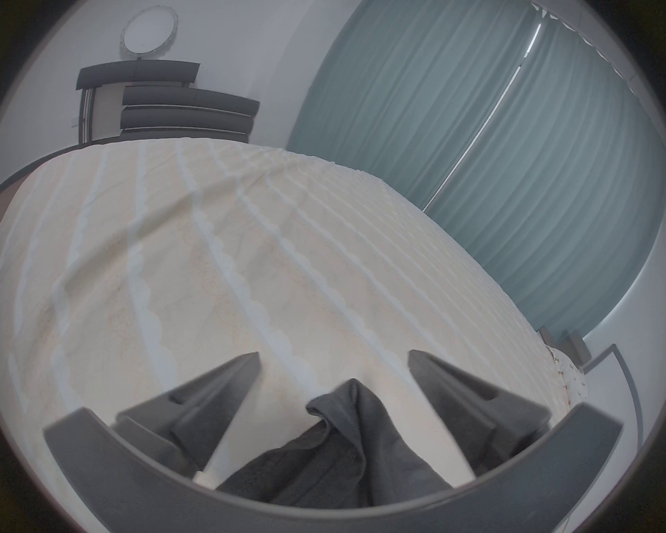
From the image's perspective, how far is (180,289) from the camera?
4.40 inches

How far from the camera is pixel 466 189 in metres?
0.980

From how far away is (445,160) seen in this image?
99.9 cm

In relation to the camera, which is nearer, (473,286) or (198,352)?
(198,352)

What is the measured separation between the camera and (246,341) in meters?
0.114

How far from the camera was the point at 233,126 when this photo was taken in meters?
1.285

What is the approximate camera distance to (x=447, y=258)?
1.670 ft

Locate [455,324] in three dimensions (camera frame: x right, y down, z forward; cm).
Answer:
(20.7, 9.8, 25.8)

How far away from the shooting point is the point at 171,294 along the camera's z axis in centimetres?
10.5

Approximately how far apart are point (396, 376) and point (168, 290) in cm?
20.5

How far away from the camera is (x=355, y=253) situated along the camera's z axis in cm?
26.2

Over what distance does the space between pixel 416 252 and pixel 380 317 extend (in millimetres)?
262

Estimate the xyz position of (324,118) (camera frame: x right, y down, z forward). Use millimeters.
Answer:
(-79, -1421, 1433)

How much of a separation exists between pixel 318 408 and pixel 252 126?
2.114m

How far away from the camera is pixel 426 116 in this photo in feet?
3.150

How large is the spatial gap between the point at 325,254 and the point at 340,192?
276mm

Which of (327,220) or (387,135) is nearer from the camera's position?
(327,220)

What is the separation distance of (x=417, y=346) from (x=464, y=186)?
4.222ft

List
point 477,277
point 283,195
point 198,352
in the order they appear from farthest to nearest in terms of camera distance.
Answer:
point 477,277
point 283,195
point 198,352

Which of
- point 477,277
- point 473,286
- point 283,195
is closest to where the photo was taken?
point 283,195

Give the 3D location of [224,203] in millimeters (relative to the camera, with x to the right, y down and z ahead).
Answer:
(-138, -81, 203)

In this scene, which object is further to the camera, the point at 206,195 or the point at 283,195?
the point at 283,195

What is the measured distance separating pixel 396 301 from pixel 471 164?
1295mm
